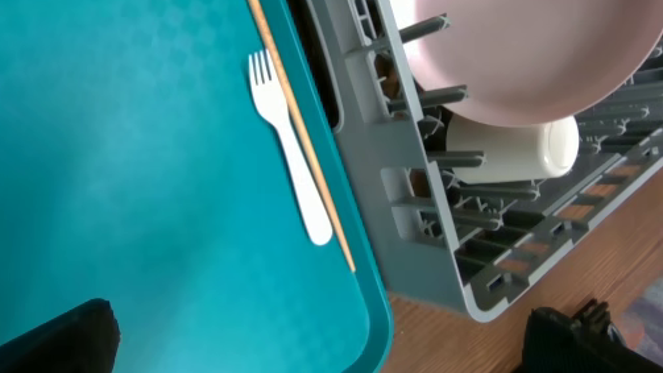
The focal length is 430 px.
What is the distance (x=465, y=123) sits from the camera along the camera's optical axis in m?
0.35

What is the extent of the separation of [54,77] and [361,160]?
0.705 ft

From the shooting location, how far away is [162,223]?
0.956 ft

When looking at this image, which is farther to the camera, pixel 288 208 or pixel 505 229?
pixel 505 229

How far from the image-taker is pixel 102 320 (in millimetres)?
90

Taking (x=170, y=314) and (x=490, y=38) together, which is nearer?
(x=170, y=314)

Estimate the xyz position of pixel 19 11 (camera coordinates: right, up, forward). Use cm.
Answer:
(-18.4, 10.3, 24.1)

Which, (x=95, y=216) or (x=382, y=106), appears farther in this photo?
(x=382, y=106)

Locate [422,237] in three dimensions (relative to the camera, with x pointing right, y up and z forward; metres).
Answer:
(0.068, -0.039, 0.327)

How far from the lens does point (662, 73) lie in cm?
54.6

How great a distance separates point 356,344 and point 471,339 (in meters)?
0.15

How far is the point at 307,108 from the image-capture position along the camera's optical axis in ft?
1.10

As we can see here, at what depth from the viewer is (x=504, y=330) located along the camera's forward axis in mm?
493

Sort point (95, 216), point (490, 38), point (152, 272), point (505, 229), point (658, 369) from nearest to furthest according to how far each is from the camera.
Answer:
point (658, 369) → point (95, 216) → point (152, 272) → point (490, 38) → point (505, 229)

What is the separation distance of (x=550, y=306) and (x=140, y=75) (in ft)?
1.73

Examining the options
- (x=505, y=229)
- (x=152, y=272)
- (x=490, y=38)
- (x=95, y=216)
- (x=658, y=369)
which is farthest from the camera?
(x=505, y=229)

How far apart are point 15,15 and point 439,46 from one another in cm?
29.0

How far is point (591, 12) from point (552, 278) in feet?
1.17

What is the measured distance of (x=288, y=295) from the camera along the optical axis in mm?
345

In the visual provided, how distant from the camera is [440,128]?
1.263ft

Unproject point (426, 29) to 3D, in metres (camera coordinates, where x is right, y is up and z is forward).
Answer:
(0.064, 0.106, 0.287)

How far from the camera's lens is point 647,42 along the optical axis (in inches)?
10.54

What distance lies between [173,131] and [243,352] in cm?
17.3
